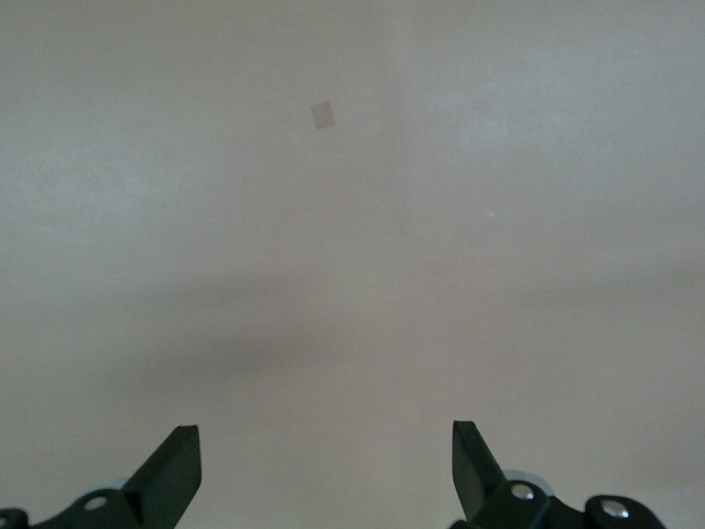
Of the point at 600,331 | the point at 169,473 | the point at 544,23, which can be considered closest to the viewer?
the point at 169,473

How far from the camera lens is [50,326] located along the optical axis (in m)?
0.575

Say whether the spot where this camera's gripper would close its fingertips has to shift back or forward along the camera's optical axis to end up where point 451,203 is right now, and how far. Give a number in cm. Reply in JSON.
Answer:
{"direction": "forward", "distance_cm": 37.2}

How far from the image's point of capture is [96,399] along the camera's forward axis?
59.7 cm

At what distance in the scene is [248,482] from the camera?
0.625 m

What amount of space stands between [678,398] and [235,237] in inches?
25.35

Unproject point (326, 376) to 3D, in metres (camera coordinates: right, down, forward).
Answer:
(-0.040, 0.147, 0.588)

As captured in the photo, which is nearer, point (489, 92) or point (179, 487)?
point (179, 487)

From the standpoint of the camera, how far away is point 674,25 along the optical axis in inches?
19.29

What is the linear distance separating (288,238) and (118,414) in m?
0.356

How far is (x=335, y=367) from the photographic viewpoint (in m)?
0.585

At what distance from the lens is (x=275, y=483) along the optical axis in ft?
2.051

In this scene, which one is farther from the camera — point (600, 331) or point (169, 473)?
point (600, 331)

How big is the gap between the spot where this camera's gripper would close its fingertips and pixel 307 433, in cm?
47.9

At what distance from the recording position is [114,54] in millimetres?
502

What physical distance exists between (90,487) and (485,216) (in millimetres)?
686

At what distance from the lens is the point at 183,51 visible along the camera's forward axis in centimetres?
50.0

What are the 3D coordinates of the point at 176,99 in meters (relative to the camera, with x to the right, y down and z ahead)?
(-0.216, -0.205, 0.512)

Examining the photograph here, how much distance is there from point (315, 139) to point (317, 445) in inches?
16.60

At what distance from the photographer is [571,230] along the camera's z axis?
54.1 cm

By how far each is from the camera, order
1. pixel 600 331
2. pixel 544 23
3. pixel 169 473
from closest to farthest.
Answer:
pixel 169 473 → pixel 544 23 → pixel 600 331

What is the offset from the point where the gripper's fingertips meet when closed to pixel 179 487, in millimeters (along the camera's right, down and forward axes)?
(-45, 6, -32)

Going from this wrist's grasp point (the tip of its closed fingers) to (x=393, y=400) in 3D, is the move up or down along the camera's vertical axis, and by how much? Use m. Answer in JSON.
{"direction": "down", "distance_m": 0.121}

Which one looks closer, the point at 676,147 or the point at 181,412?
the point at 676,147

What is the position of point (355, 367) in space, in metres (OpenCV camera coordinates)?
(-0.001, 0.134, 0.585)

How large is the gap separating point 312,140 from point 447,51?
190 mm

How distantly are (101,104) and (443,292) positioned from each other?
19.07 inches
